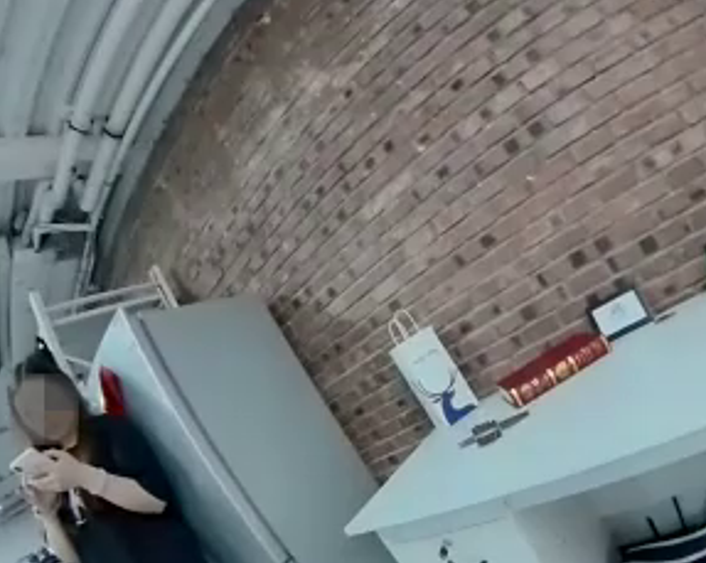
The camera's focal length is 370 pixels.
Tell me whether the spot at (239, 512) is closer to the camera than the spot at (220, 338). (yes/no) -> Yes.
Distance of the spot at (237, 333) from the lens? -> 125.1 centimetres.
Of the spot at (503, 190) and the spot at (397, 296), which sits deeper in the scene? -> The spot at (397, 296).
i need the depth for the spot at (99, 547) -> 75.6 centimetres.
Estimate how far from the lens the spot at (473, 296) is. -> 105.3 centimetres.
